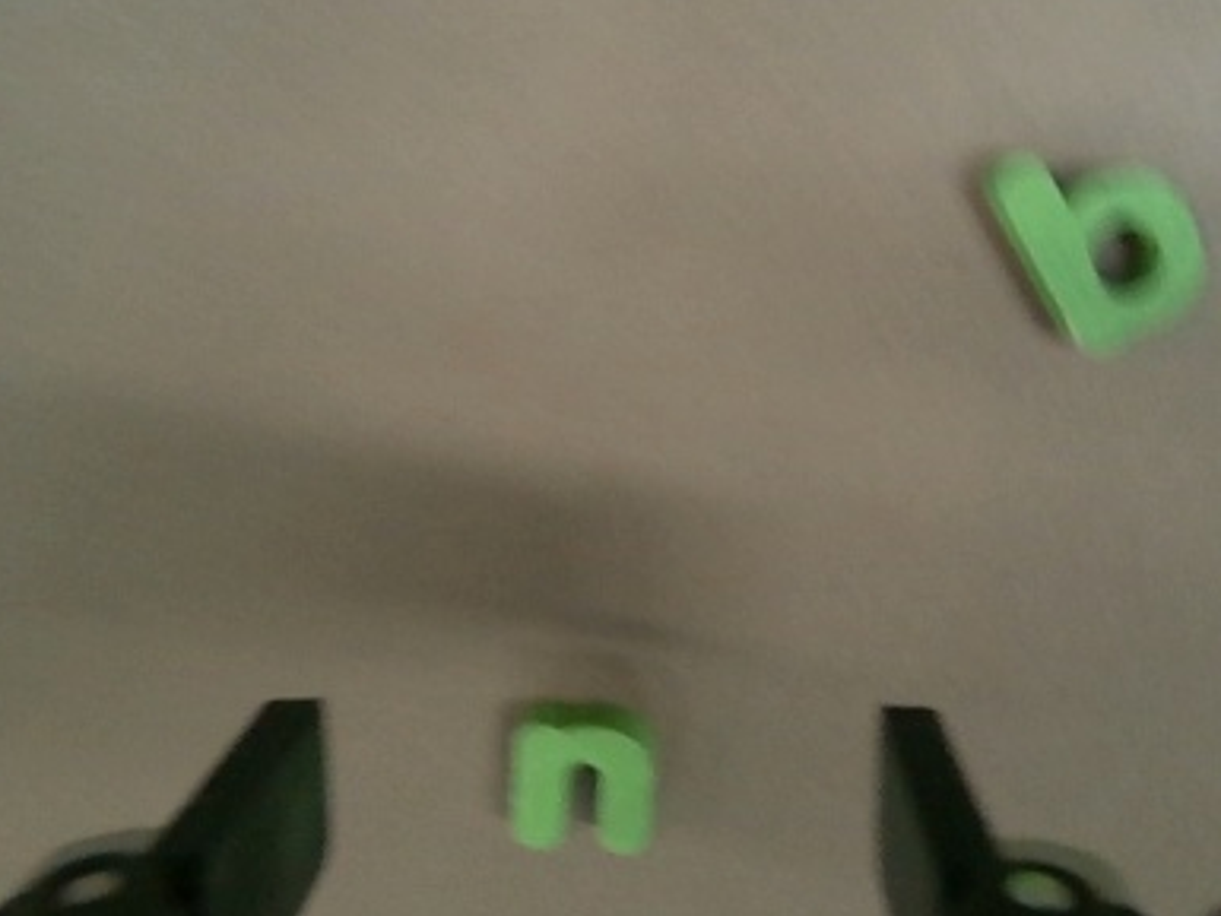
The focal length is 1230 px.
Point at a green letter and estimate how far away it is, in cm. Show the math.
Location: (562, 740)
Edge pixels: (512, 779), (654, 779)
Span in pixels = 654 - 512 = 142 px
Actual span ≈ 2.4 cm
Distance from the camera = focal length · actual span / span in pixels = 1230 · 2.4 / 142 = 20.8 cm
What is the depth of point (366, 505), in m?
0.199
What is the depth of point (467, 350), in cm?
19.3
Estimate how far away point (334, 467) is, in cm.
19.8
